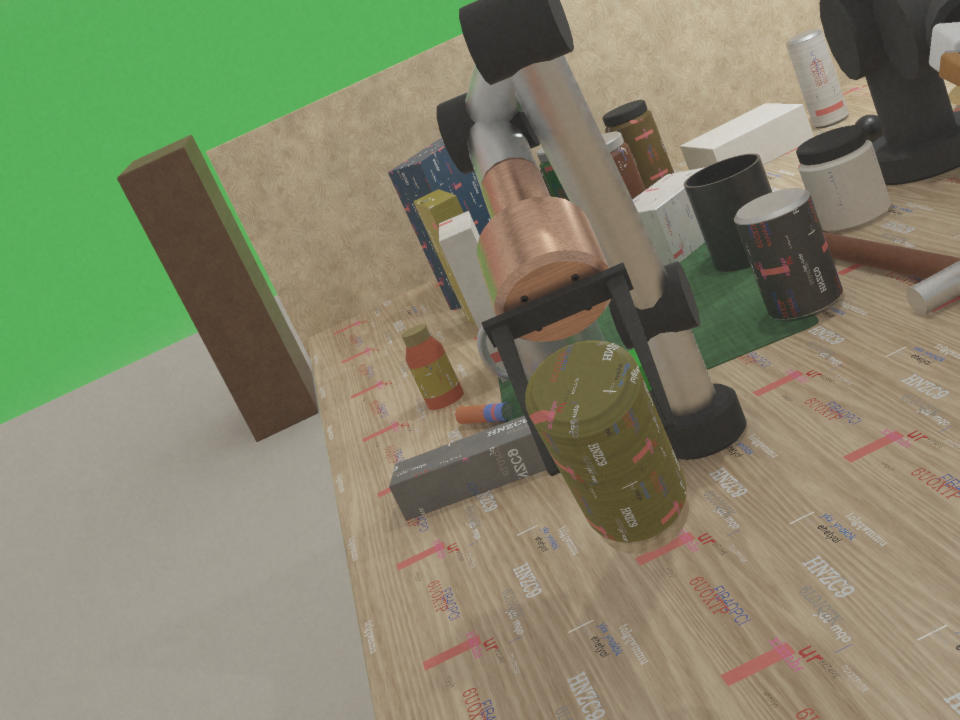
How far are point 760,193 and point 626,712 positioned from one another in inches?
29.56

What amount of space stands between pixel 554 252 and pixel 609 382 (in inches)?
5.52

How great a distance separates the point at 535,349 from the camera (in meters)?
1.219

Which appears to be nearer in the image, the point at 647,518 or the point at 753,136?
the point at 647,518

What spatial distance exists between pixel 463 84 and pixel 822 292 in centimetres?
85.6

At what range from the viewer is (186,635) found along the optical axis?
2.791m

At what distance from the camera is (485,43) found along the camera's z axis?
0.793m

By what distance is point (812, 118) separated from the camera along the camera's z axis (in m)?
1.773

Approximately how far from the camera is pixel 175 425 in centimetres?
449.0

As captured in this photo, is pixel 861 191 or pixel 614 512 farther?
pixel 861 191

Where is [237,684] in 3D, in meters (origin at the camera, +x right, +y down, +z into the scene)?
(-0.493, 0.659, 2.477)

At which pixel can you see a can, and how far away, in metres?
(789, 254), 1.134 metres

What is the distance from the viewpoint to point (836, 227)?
1.332 metres

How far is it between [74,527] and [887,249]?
324.8 cm

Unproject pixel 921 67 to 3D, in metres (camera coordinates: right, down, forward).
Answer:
(0.460, -0.305, 1.270)

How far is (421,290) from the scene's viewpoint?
6.162 ft

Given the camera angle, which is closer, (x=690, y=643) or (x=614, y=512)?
(x=614, y=512)

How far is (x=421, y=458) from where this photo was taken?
1136 millimetres
